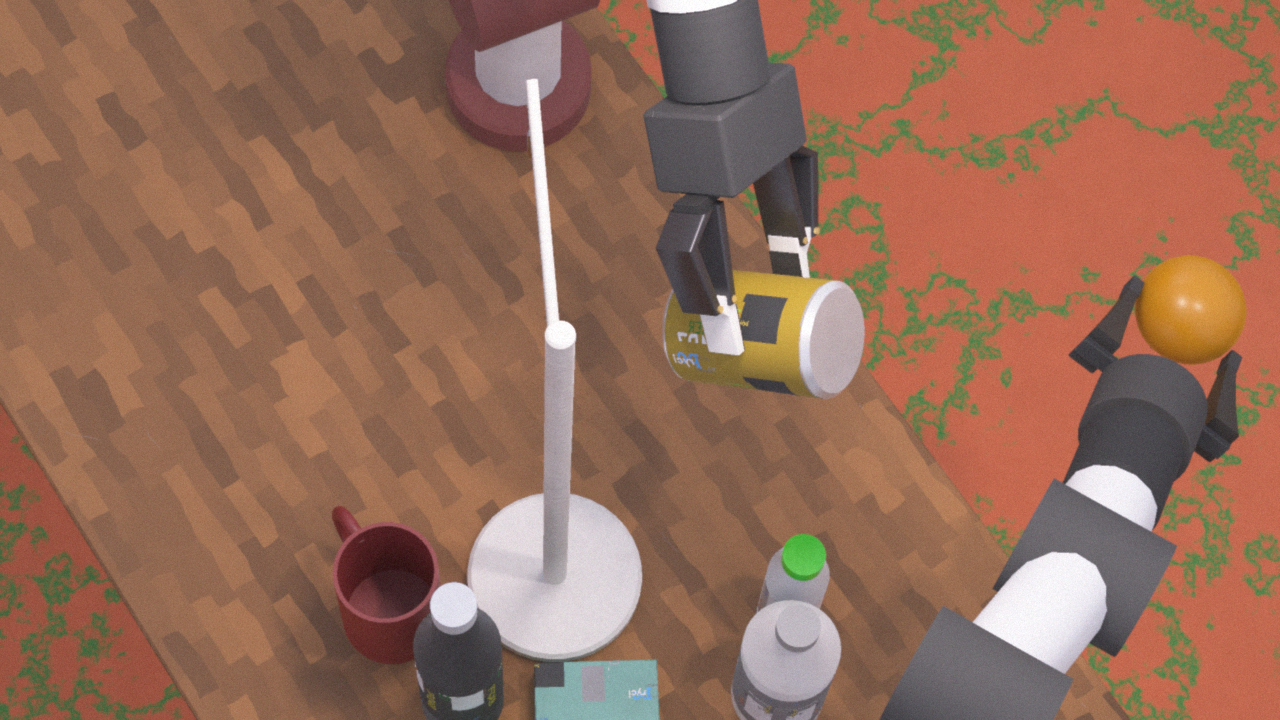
From the look of it, the bottle near (785, 663) is 1.79 meters from the camera.
The estimated depth of the can near (777, 335) from the camera is 1.62 meters.
Between the mug near (383, 585) and point (1079, 539), the one that comes first in depth is point (1079, 539).
In this image, point (1099, 102) is behind point (595, 588) by roughly 0.98 meters.
Point (242, 388) has a depth from the camera of 2.01 meters.
Point (649, 65) has a depth from the camera of 2.92 meters.
